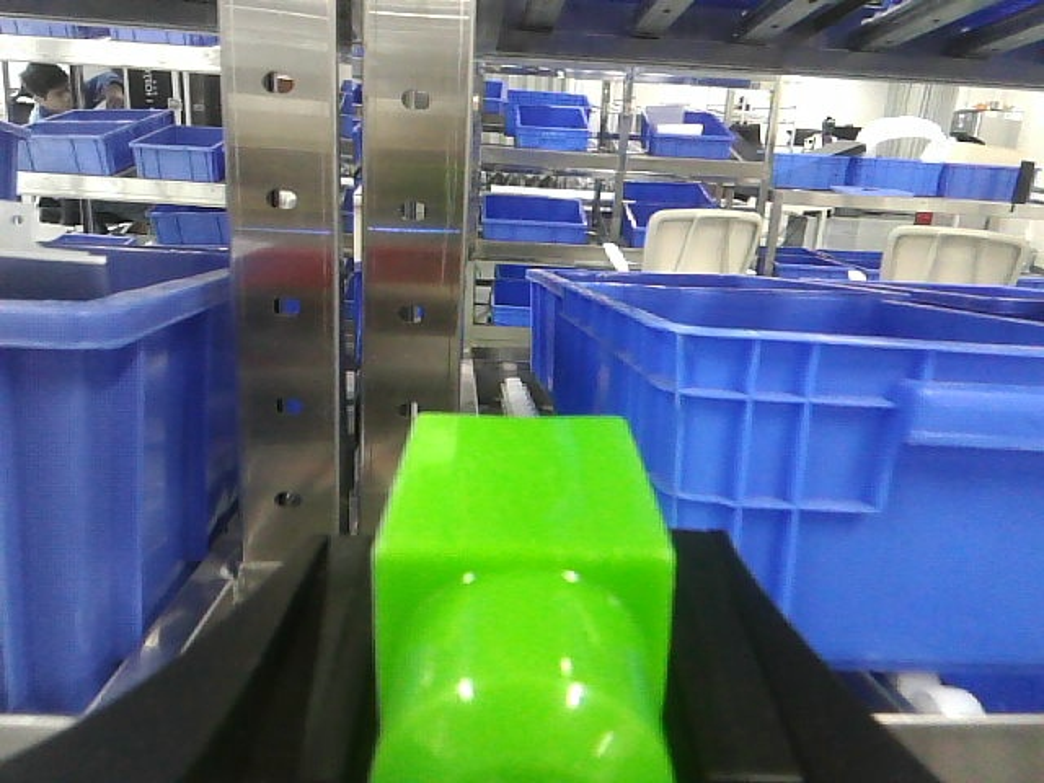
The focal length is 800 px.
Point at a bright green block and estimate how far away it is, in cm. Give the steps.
Location: (524, 558)
Endpoints: (376, 598), (671, 598)
Apparent span = 671 - 376 = 295 px
Real span ≈ 3.2 cm
Depth = focal length × real span / apparent span = 800 × 3.2 / 295 = 8.7 cm
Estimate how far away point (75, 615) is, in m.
0.309
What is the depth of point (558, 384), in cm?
74.2
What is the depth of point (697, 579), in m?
0.098
